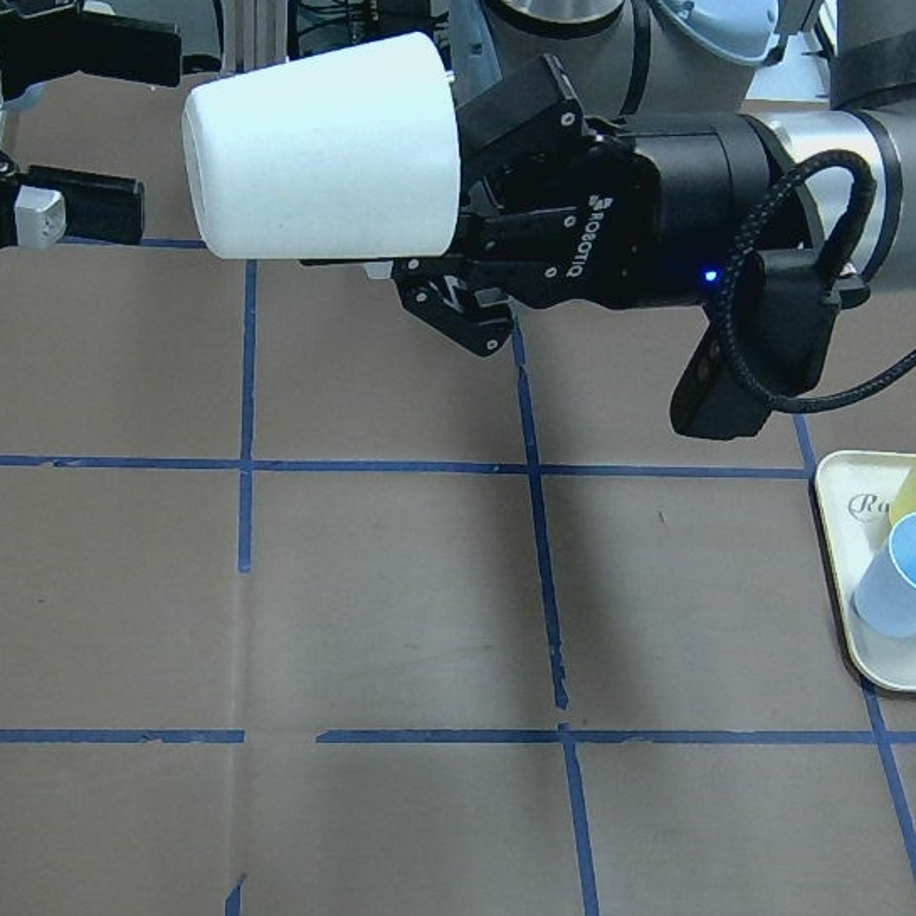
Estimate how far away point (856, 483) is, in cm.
98.5
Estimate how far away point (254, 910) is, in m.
0.79
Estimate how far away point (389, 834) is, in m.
0.82
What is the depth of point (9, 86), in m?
0.44
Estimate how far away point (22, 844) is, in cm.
80.4
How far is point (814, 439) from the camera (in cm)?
101.0
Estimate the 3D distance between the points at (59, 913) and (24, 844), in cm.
5.4
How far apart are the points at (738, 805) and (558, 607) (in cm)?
19.6
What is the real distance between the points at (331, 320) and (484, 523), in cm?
24.2
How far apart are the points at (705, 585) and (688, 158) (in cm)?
55.0
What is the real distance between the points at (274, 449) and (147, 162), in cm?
36.5
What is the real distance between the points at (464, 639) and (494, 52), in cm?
46.0
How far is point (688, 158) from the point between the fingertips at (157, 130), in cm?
19.7
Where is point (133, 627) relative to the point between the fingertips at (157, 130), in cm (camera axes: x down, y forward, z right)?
20.3, 48.0, -9.1
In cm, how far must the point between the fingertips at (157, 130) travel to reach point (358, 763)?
53.0
